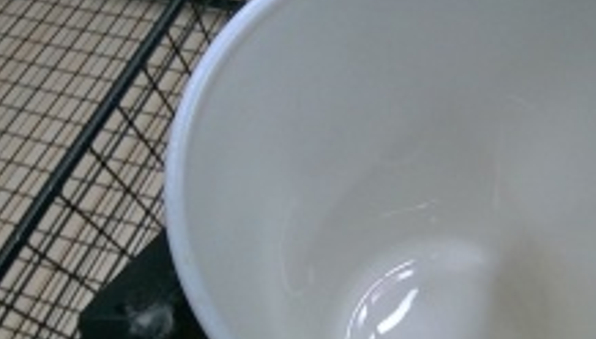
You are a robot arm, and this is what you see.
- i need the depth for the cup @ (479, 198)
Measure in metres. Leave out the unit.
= 0.112
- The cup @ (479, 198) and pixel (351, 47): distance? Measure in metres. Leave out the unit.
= 0.049
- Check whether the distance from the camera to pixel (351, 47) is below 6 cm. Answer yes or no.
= no
